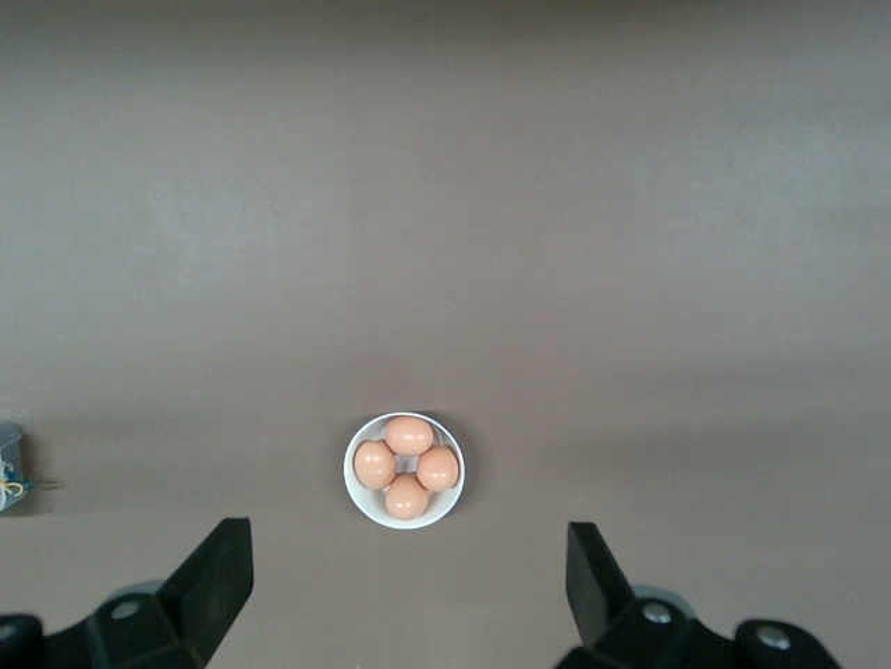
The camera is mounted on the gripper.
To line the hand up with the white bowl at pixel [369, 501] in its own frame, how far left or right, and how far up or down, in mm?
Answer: 66 left; 150 down
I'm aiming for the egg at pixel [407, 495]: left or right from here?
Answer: left
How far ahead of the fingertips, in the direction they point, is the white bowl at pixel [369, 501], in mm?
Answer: 366
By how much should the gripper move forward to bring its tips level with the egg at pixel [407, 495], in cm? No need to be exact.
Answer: 35
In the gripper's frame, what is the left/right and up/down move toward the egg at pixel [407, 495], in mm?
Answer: 27 left; 137 down
